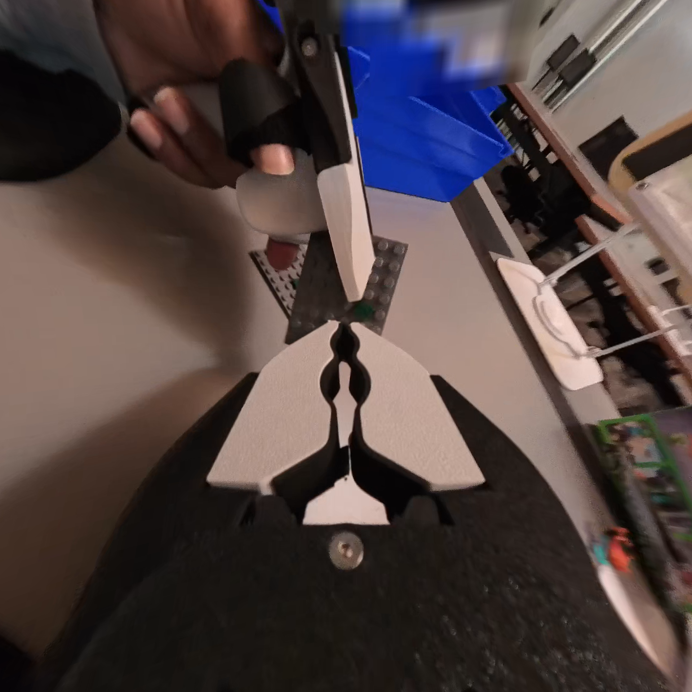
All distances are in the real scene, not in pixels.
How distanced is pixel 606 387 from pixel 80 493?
109.98 inches

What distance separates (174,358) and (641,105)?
5414mm

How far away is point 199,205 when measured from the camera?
0.704 feet

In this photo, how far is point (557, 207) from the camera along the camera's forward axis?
1515 millimetres

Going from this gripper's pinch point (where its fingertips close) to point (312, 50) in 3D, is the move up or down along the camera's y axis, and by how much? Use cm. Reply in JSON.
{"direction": "up", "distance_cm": 9.3}

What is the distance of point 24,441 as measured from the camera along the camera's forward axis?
0.120 metres

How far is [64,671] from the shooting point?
40mm

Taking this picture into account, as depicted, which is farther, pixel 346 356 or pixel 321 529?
pixel 346 356

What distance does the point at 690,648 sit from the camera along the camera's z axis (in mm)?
288

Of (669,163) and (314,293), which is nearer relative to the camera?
(314,293)

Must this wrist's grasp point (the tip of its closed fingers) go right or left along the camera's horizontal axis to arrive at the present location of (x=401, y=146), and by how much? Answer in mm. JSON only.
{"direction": "right", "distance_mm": 59}

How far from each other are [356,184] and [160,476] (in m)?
0.116

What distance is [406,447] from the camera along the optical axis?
7.1 centimetres

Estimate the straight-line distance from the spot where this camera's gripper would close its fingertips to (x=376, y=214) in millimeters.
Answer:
245

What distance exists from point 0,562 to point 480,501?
16.4cm

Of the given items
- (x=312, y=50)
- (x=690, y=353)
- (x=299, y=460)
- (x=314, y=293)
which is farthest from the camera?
(x=690, y=353)

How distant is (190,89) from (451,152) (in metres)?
0.312

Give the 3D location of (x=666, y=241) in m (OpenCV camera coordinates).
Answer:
(0.380, -0.124, 0.343)

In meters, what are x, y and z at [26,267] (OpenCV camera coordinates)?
(-0.159, -0.039, 0.145)

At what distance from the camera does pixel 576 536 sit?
0.181ft

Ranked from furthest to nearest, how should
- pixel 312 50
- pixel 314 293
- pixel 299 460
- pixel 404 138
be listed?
pixel 404 138
pixel 314 293
pixel 312 50
pixel 299 460

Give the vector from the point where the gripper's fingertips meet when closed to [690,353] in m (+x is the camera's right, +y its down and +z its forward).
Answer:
(1.408, 0.039, 1.043)

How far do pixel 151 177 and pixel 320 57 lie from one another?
0.545 feet

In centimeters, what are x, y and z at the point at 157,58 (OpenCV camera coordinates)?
(-8.2, -12.5, 12.6)

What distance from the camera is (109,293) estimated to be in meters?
0.159

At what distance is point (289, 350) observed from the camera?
4.22 inches

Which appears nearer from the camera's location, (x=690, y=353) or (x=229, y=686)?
(x=229, y=686)
